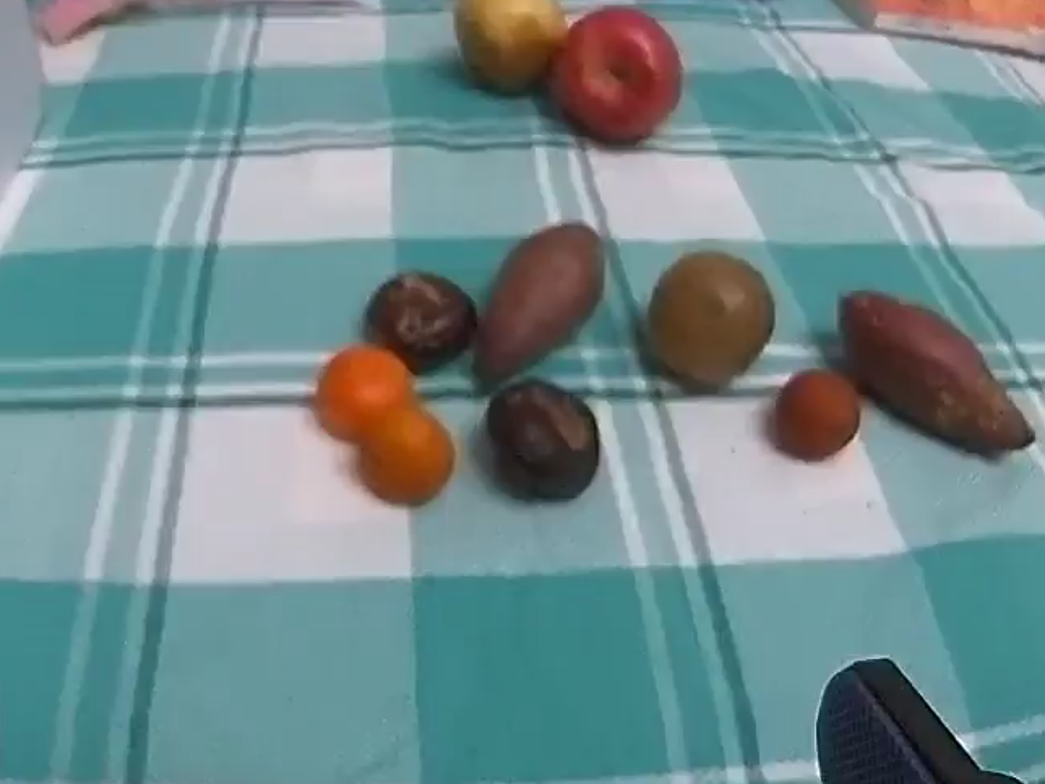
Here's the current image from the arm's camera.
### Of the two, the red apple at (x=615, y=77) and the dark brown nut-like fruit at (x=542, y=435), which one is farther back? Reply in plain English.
Looking at the red apple at (x=615, y=77) and the dark brown nut-like fruit at (x=542, y=435), the one further back is the red apple.

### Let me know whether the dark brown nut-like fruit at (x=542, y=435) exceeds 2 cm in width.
yep

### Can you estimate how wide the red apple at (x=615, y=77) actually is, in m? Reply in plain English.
The red apple at (x=615, y=77) measures 0.07 m across.

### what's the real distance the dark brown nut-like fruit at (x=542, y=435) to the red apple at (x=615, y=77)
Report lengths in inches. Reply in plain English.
Measured point to point, the dark brown nut-like fruit at (x=542, y=435) and the red apple at (x=615, y=77) are 9 in apart.

